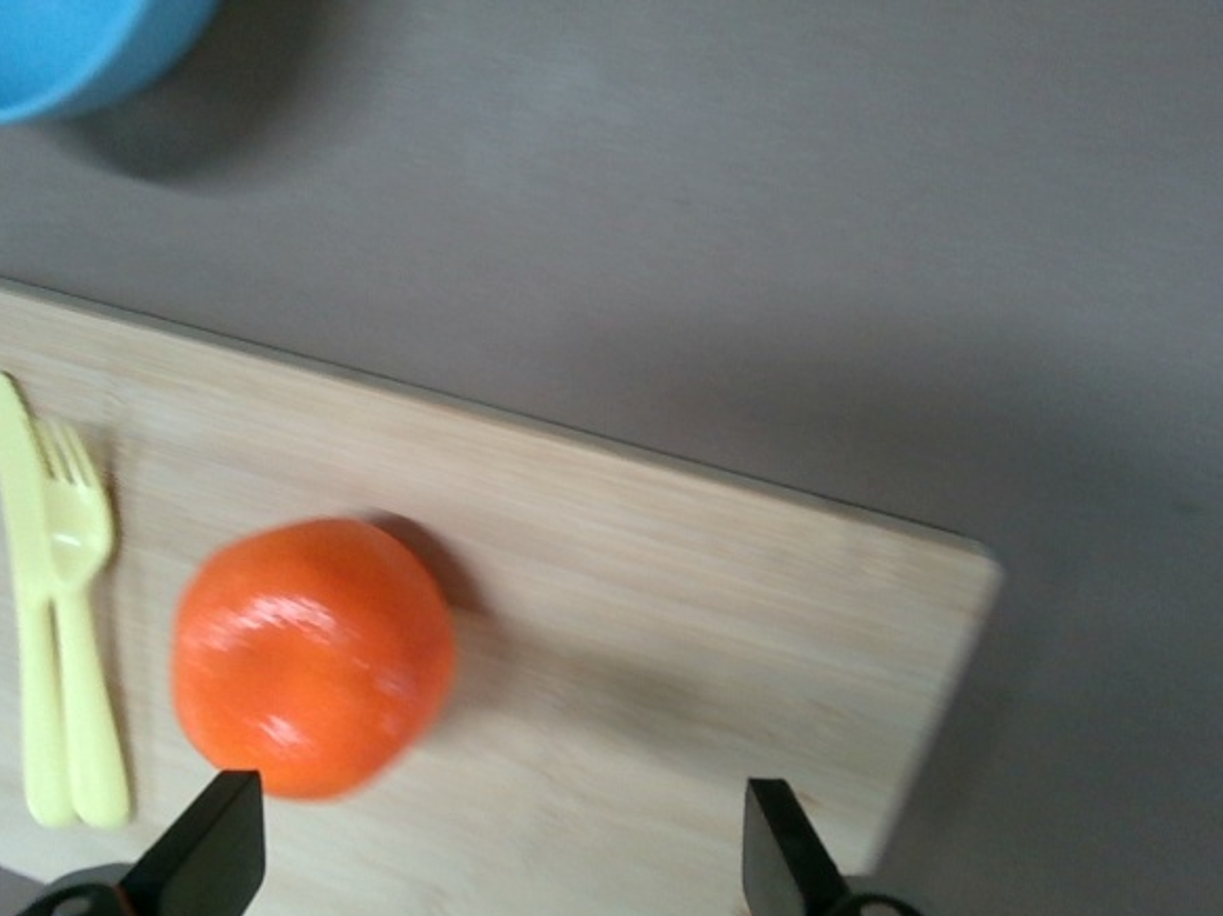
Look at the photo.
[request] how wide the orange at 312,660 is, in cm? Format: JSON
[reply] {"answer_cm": 7.4}
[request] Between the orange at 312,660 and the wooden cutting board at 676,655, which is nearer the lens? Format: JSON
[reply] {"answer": "orange"}
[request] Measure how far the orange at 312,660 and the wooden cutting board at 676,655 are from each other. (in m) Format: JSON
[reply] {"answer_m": 0.103}
